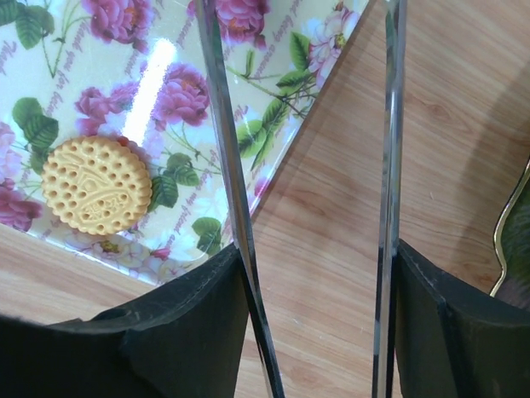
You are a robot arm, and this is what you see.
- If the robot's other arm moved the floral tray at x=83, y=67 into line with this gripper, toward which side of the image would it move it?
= right
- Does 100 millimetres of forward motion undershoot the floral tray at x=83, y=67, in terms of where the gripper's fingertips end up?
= No.
